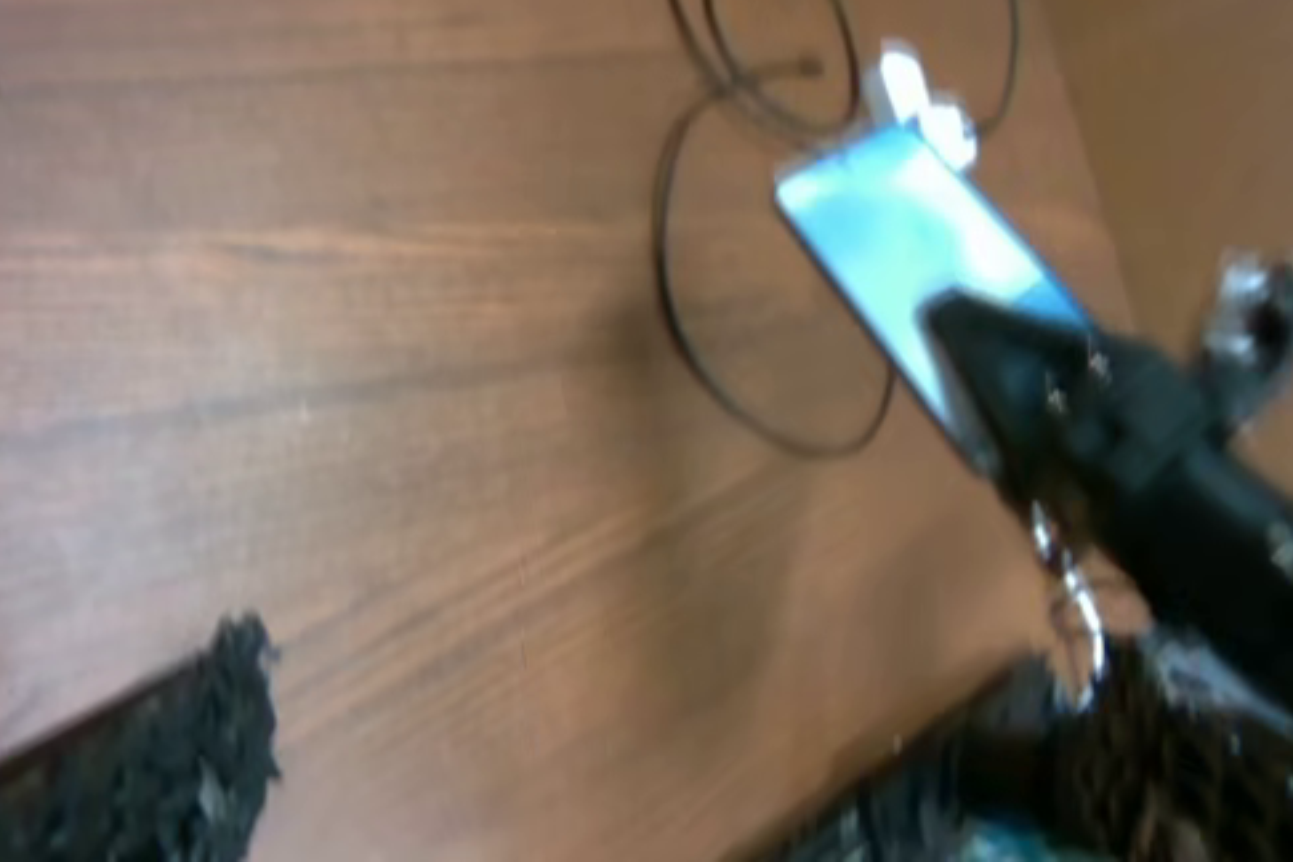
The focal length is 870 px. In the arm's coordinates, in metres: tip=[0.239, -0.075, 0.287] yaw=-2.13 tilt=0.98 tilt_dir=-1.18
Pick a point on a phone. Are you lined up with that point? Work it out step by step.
Phone: at (911, 240)
Where the gripper would land if lowered vertically: (148, 645)
Offset right in the image ~ 0.220 m
Offset up in the image ~ 0.166 m
Image right, in the arm's axes = (cos(yaw), sin(yaw)) = (cos(-2.13), sin(-2.13)) = (-0.531, -0.848)
Image up, in the arm's axes = (-sin(yaw), cos(yaw)) = (0.848, -0.531)
Move = offset right * image right + offset up * image up = 0.220 * (-0.531, -0.848) + 0.166 * (0.848, -0.531) = (0.024, -0.275) m
New position = tip + move = (0.239, -0.075) + (0.024, -0.275) = (0.263, -0.350) m
Length of the move = sqrt(0.024**2 + (-0.275)**2) = 0.276 m
Lined up (within 0.02 m)? 0.276 >= 0.02, so no
